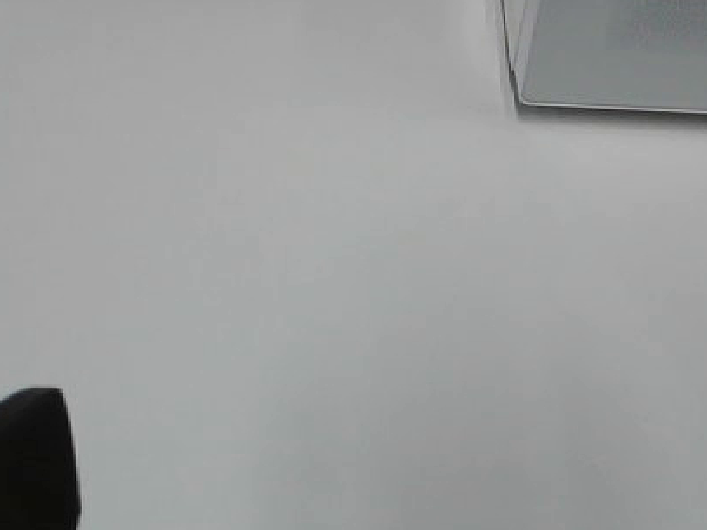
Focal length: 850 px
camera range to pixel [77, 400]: 0.390 m.
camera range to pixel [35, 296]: 0.427 m.
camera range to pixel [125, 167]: 0.486 m.
